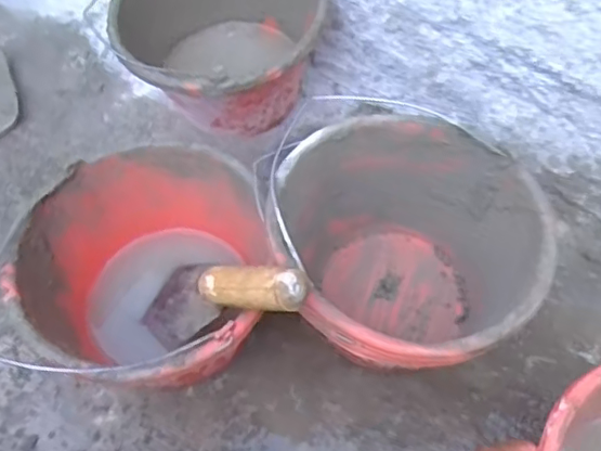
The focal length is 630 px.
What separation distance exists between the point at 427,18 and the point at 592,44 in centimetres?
18.9

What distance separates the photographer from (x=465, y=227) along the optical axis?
26.27 inches

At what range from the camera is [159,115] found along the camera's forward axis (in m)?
0.88

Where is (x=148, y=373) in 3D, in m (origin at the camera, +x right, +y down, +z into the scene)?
(-0.120, 0.117, 0.504)

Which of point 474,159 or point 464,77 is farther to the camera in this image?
point 464,77

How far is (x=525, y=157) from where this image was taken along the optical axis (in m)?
0.74

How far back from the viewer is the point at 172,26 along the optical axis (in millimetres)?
846

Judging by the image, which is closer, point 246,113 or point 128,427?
point 128,427

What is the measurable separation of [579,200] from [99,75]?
2.272 ft

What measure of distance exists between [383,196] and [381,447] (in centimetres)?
25.9

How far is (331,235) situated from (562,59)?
0.30 meters

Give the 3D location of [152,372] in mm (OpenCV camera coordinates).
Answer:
(-118, 117, 505)

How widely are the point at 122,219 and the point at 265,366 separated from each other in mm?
228

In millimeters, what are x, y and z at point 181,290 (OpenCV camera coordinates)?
(-124, 67, 665)

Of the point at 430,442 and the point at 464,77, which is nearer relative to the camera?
the point at 430,442

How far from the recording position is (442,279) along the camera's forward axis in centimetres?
69.1

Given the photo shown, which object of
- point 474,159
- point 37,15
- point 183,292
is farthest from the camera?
point 37,15

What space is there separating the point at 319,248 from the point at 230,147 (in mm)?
238

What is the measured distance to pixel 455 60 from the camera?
2.424ft

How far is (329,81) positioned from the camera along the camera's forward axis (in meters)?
0.88

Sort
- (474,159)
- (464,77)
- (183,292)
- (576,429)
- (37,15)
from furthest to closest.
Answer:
(37,15) → (464,77) → (183,292) → (474,159) → (576,429)

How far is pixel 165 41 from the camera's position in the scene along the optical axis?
84.3 centimetres

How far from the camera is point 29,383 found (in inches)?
27.45
